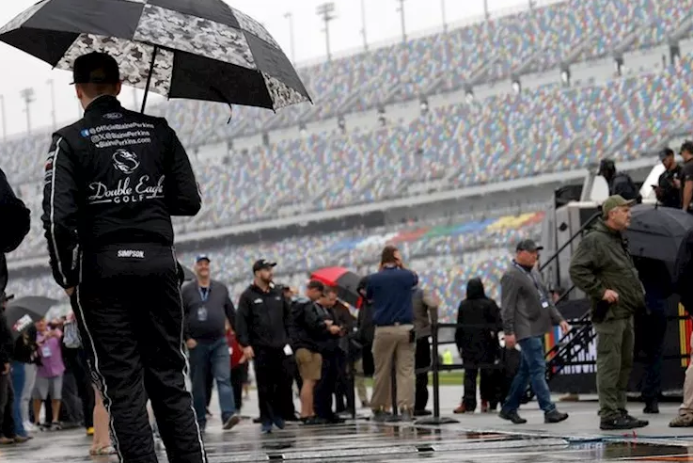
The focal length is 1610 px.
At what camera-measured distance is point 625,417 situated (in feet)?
38.6

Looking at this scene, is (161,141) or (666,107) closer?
(161,141)

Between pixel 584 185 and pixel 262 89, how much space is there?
703 inches

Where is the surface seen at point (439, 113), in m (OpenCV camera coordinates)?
(4.60, -5.83, 79.18)

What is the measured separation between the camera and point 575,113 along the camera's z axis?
236 feet

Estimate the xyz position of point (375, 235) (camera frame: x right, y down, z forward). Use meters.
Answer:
(1.43, 0.21, 78.76)

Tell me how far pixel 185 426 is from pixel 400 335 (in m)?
10.6

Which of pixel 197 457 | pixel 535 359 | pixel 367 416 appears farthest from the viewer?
pixel 367 416

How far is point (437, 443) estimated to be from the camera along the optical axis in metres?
10.9

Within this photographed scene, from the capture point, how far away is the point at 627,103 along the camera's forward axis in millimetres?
69500

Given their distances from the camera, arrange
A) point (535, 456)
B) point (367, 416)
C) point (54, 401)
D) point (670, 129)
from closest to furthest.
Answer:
1. point (535, 456)
2. point (367, 416)
3. point (54, 401)
4. point (670, 129)

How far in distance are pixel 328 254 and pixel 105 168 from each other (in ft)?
237

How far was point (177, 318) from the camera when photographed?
5.98 meters

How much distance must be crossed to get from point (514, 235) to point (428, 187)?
425 inches

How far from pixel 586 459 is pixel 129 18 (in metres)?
3.64

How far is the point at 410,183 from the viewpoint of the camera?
78.7m

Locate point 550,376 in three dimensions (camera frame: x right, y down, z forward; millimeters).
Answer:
(2447, 1745, 19187)

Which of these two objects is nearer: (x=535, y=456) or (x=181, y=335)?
(x=181, y=335)

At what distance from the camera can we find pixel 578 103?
72052 mm

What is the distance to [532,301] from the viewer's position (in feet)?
44.7

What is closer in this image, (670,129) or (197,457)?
(197,457)

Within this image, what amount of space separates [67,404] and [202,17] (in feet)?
56.1

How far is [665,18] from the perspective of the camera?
71765 mm
